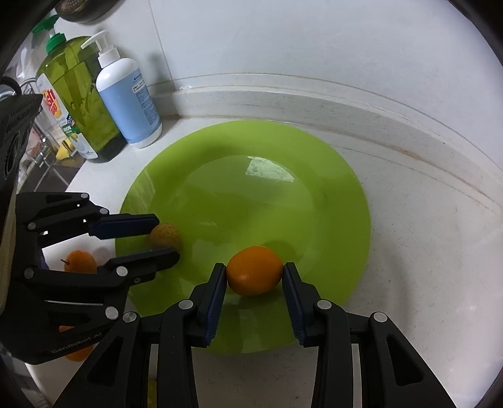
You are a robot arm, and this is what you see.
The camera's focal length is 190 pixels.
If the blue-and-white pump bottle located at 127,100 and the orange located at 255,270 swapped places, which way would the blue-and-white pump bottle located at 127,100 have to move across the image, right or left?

right

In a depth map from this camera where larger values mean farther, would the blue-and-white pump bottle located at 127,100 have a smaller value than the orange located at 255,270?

no

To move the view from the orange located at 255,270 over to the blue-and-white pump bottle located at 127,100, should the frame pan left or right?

left

